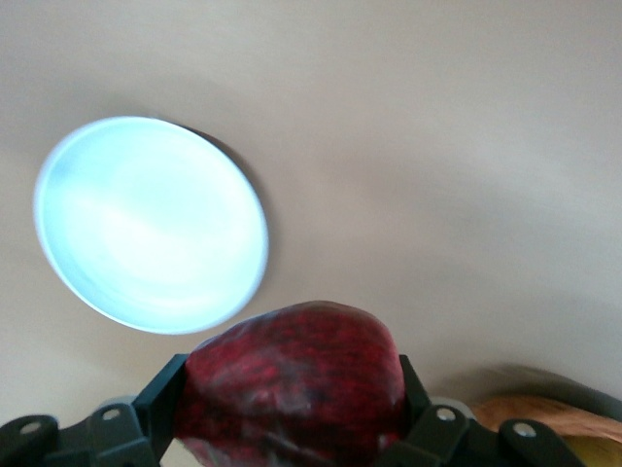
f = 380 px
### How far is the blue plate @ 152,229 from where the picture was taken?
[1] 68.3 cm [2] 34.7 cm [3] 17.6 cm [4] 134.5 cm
[2] 34.7 cm

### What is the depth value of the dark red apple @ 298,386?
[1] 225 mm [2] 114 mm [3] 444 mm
[2] 114 mm

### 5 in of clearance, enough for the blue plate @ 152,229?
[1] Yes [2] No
[2] No

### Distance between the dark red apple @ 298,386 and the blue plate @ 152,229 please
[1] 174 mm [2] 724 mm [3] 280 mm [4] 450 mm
[3] 280 mm

